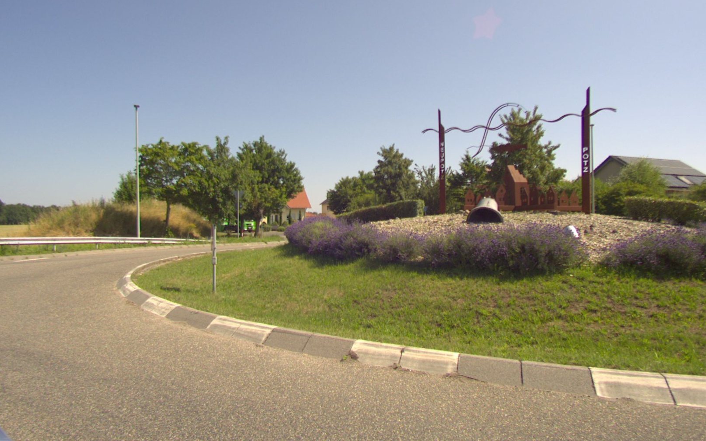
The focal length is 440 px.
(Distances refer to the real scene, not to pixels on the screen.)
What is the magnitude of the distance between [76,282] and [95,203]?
27277 mm

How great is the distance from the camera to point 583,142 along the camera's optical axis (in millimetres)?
12767

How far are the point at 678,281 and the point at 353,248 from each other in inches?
210

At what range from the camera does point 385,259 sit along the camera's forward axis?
8.82 metres

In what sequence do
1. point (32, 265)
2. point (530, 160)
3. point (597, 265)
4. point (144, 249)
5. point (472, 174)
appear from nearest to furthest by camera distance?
point (597, 265)
point (32, 265)
point (144, 249)
point (530, 160)
point (472, 174)

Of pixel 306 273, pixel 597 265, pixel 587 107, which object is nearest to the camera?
pixel 597 265

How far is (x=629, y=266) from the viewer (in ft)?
23.1

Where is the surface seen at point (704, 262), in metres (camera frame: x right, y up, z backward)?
(5.15, -0.59, -6.74)

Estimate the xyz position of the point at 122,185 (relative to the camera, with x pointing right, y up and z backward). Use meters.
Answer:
(-26.43, 3.84, -48.50)

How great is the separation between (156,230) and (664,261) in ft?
117

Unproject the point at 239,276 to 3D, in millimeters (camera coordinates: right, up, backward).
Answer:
(-2609, -1236, -9893)

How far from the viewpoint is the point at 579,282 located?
683 cm

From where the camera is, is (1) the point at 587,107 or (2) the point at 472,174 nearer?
(1) the point at 587,107

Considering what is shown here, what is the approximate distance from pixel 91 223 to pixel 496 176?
105ft

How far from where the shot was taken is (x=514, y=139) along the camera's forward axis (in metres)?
37.0

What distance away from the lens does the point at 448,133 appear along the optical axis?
14.9 m

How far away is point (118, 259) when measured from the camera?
17769mm

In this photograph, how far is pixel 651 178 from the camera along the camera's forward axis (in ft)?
125

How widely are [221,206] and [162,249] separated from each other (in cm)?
1048

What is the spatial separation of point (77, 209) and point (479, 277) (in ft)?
111

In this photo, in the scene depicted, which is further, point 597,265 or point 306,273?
point 306,273

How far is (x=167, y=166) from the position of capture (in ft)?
112

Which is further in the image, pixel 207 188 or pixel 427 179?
pixel 427 179
